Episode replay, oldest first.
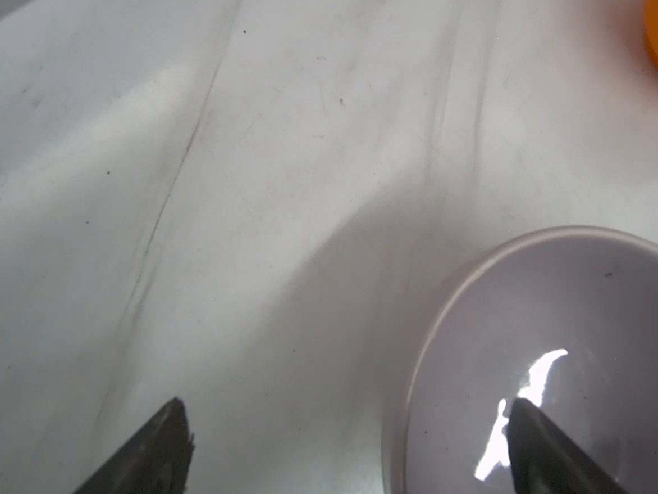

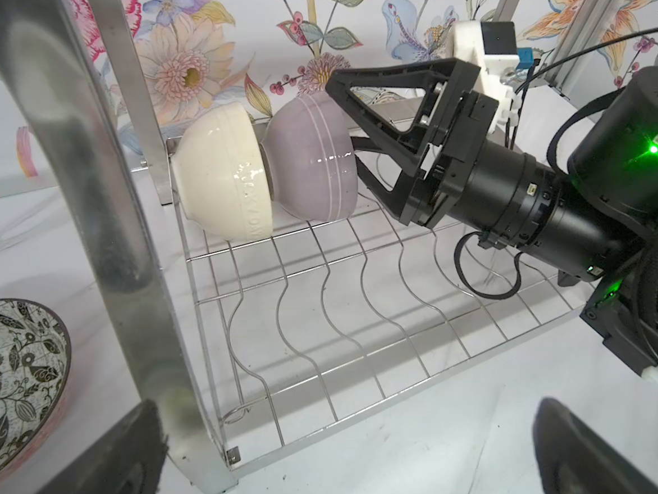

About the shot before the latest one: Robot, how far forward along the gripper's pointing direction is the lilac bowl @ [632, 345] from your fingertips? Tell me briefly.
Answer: Approx. 3.9 centimeters.
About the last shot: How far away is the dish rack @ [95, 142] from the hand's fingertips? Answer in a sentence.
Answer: The dish rack @ [95, 142] is 10.6 centimeters away.
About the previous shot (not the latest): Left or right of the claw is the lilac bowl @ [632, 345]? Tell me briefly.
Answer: Right.
